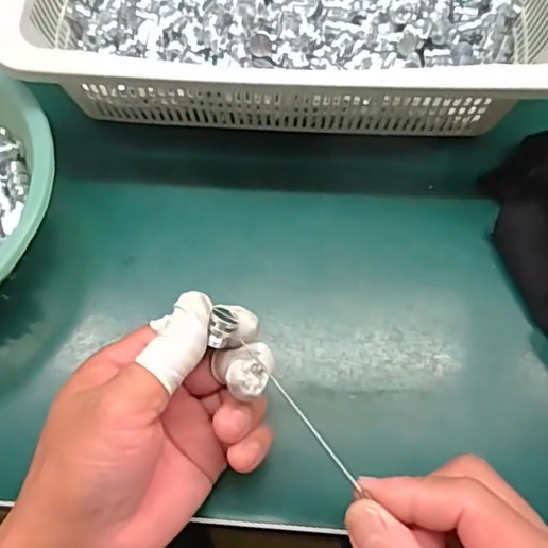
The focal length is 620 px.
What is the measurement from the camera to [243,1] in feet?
1.23

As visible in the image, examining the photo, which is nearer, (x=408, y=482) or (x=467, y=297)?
(x=408, y=482)

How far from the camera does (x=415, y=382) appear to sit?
13.45 inches

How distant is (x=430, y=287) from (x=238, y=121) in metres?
0.16

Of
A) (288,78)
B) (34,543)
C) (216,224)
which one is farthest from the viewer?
(216,224)

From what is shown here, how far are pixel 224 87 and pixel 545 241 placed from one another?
201mm

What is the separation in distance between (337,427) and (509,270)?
0.14m

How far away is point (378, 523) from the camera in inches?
10.01

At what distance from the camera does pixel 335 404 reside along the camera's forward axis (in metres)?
0.34

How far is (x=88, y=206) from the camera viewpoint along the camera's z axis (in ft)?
1.29

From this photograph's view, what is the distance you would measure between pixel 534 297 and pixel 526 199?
0.06m

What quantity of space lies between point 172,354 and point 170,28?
8.17 inches

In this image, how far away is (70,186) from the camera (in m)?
0.40

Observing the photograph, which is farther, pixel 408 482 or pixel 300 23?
pixel 300 23

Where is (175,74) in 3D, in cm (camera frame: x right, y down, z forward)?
(-5.6, -11.3, 34.4)

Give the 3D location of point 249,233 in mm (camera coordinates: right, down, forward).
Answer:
(-16, -26, 376)

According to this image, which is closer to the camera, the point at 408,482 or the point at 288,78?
the point at 408,482

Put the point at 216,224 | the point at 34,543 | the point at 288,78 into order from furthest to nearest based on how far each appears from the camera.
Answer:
the point at 216,224
the point at 288,78
the point at 34,543

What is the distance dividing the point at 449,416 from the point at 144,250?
0.20 m

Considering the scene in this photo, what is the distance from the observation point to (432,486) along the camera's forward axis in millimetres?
253

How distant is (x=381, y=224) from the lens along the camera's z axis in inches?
14.94

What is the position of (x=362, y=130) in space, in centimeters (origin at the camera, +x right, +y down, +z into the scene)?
(5.5, -9.2, 39.2)

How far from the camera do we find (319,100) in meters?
0.36
